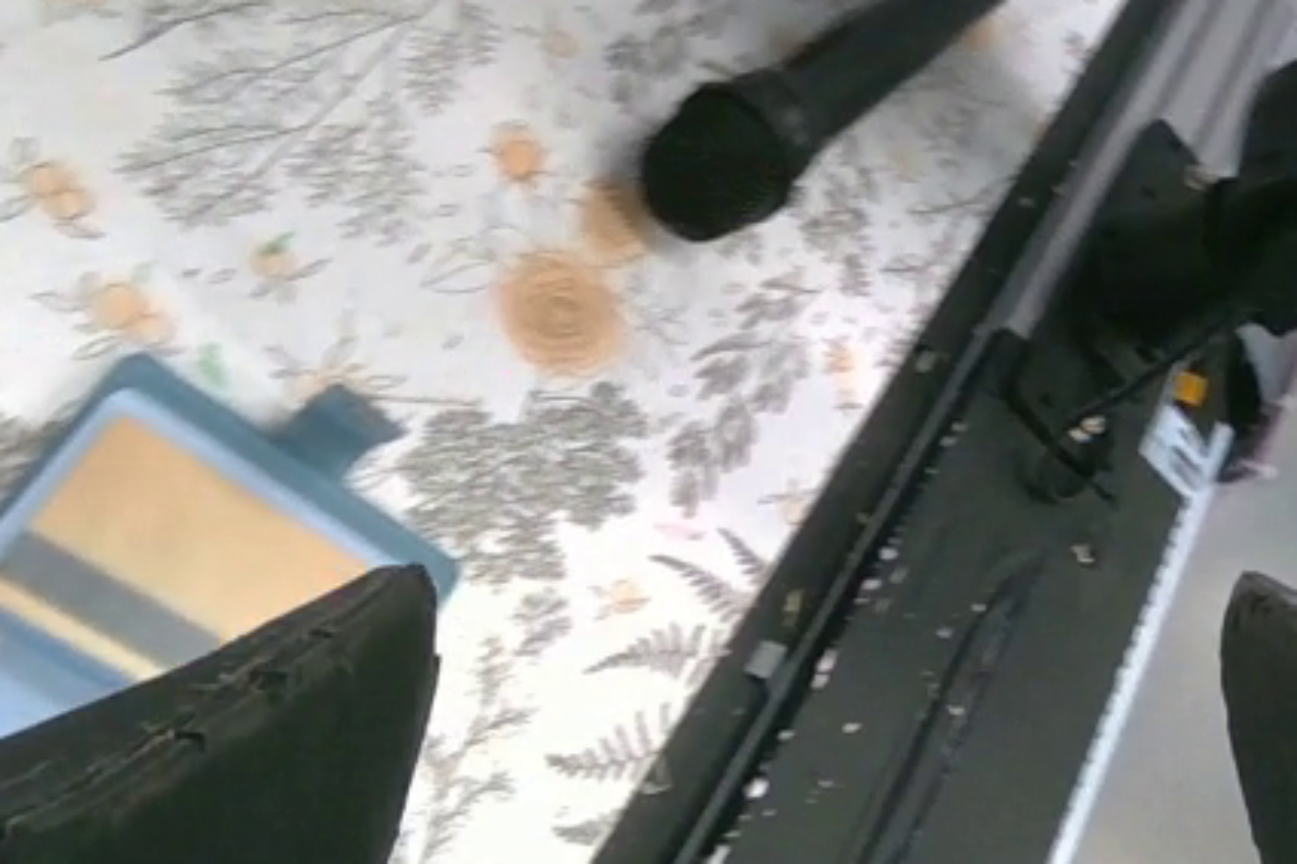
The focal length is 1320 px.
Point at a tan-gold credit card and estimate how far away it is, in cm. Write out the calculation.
Position in the image: (160, 557)
Edge pixels: (114, 668), (231, 478)
Size in the image = sqrt((231 - 114)^2 + (668 - 478)^2) = 223 px
Actual size: about 5.3 cm
Depth = focal length * actual size / size in the image = 1320 * 5.3 / 223 = 31.4 cm
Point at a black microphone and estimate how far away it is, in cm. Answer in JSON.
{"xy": [727, 157], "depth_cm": 42.2}
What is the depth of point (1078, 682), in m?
0.510
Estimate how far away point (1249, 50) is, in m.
0.722
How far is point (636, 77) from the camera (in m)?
0.462
